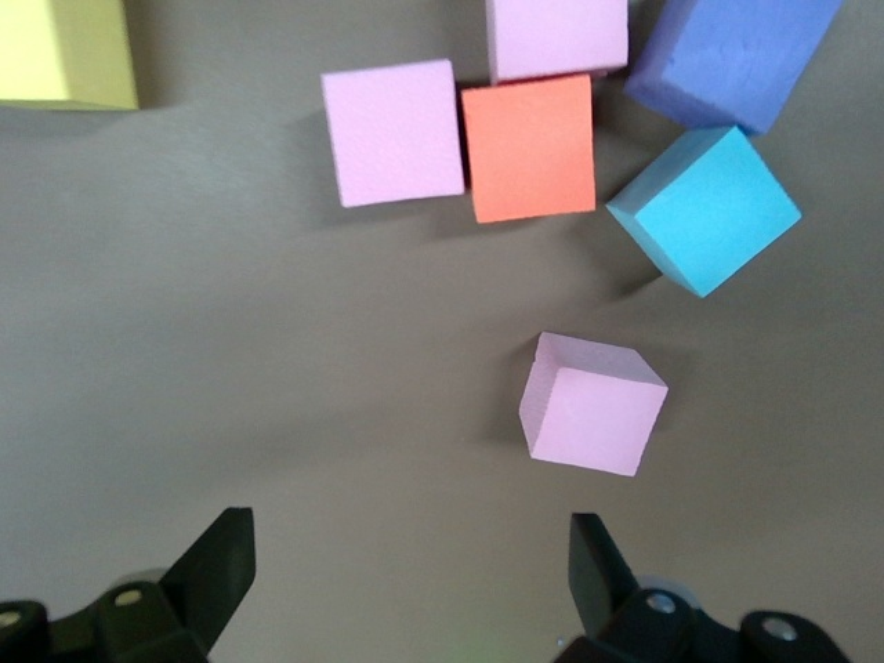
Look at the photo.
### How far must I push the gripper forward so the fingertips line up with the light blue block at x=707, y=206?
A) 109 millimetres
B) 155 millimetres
A

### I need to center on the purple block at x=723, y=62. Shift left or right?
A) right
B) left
A

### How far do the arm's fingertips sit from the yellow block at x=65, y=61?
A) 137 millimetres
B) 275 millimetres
B

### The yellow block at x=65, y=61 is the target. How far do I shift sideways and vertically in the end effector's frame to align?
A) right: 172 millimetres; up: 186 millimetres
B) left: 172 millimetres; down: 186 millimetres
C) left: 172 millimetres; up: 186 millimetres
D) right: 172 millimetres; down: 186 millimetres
C

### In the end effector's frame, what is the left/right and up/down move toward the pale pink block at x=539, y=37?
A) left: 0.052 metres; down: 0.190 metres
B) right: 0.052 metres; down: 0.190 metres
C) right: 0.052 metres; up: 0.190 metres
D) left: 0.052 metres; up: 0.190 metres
C

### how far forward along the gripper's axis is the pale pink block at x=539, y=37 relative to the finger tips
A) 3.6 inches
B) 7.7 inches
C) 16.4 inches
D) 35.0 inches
A

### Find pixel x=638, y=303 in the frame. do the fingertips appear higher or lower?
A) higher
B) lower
B

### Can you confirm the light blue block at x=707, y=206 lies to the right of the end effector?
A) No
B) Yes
B

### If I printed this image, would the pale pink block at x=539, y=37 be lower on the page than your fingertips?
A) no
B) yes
A

